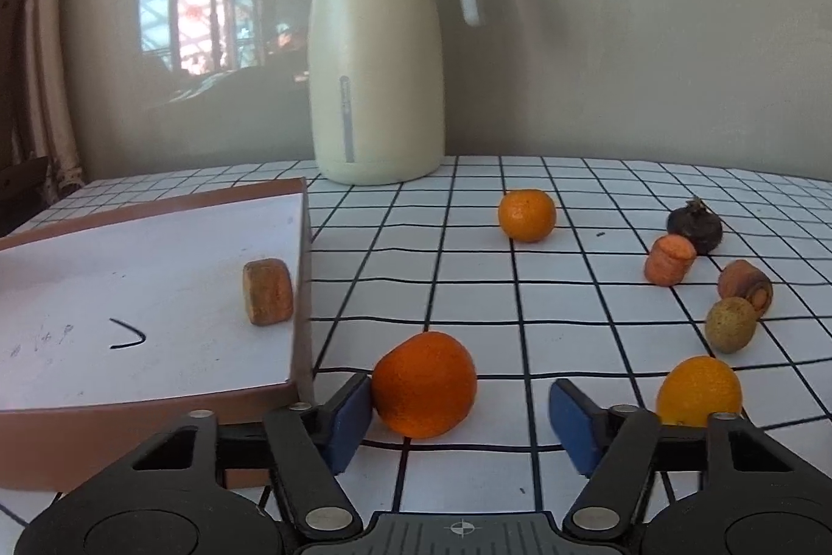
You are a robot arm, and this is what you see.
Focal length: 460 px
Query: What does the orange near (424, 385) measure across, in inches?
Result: 1.5 in
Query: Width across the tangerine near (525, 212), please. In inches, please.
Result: 1.5 in
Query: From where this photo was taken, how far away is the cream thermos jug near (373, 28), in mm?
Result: 350 mm
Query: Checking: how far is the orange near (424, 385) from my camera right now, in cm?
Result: 14.9 cm
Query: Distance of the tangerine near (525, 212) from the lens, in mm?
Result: 293 mm
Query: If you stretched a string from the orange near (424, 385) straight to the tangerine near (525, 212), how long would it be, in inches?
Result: 6.8 in
